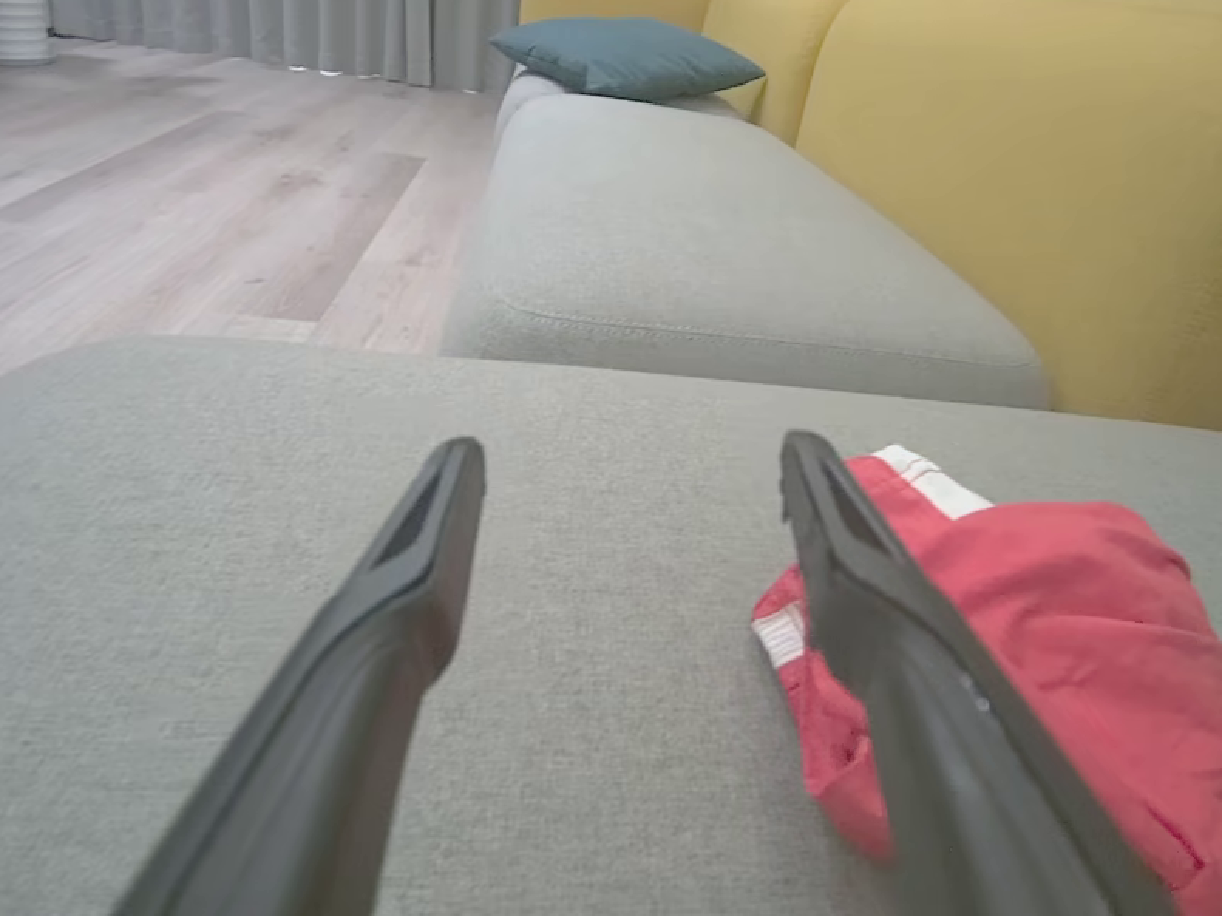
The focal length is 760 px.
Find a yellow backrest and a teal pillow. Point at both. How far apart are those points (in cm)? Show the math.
Yellow backrest: pixel (1221, 172), depth ≈ 60.0 cm
Teal pillow: pixel (617, 56), depth ≈ 160.5 cm
Difference in the image plane ≈ 73.8 cm
Depth difference = 160.5 - 60.0 = 100.5 cm
Distance = √(difference in the image plane² + depth difference²) = √(73.8² + 100.5²) = 124.7 cm
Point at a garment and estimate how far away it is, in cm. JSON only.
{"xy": [1063, 581], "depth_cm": 22.9}
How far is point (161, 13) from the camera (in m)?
3.246
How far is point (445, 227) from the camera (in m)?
1.766
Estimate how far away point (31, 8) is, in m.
2.561
